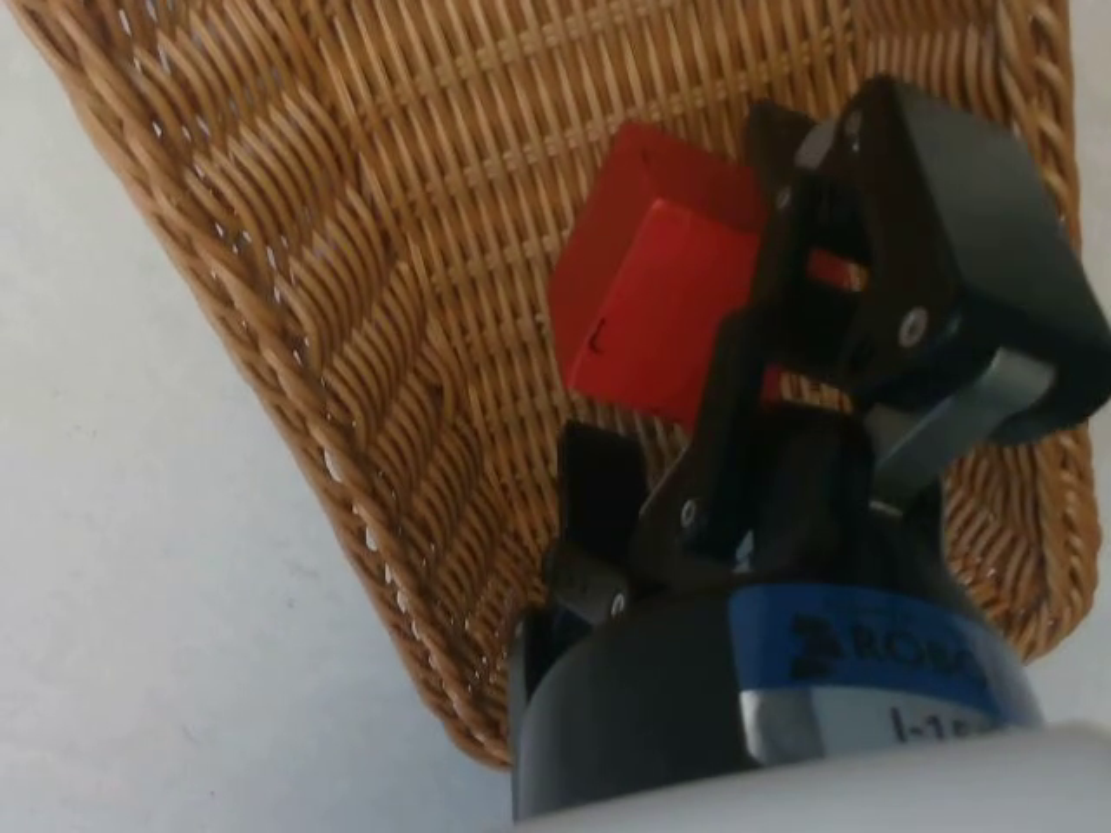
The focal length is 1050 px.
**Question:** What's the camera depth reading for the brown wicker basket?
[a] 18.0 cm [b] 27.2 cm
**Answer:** b

